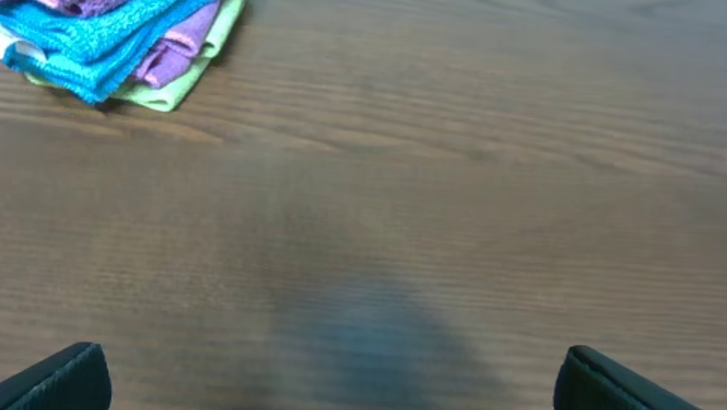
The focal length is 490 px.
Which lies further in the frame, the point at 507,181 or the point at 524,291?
the point at 507,181

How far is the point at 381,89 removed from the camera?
1.186 ft

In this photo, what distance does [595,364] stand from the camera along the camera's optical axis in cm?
8.8

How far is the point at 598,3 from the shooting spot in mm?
517

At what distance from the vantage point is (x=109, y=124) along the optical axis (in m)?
0.293

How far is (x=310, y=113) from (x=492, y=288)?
16.2 centimetres

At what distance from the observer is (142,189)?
0.266 metres

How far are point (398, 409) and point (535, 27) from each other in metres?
0.381

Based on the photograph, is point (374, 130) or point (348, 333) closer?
point (348, 333)

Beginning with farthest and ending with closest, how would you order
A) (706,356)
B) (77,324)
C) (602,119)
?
(602,119) > (706,356) > (77,324)

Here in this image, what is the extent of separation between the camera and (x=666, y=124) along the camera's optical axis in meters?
0.395

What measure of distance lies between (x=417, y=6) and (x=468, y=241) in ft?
0.869

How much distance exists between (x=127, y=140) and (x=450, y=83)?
0.237 m

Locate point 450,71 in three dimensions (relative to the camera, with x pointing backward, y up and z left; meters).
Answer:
(-0.391, 0.106, -0.068)

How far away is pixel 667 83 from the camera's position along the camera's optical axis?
0.435 meters

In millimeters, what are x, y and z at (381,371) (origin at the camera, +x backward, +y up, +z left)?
(-226, -76, -8)

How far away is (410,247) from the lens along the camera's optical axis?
0.898ft

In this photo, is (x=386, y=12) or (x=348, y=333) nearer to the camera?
(x=348, y=333)

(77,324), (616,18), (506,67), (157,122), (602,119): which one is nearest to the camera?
(77,324)

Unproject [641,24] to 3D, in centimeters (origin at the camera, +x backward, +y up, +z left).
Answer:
(-50.1, 18.0, -27.6)

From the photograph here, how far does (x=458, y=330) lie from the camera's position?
0.246 metres

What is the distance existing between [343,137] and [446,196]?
7.6cm

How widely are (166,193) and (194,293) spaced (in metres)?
0.066
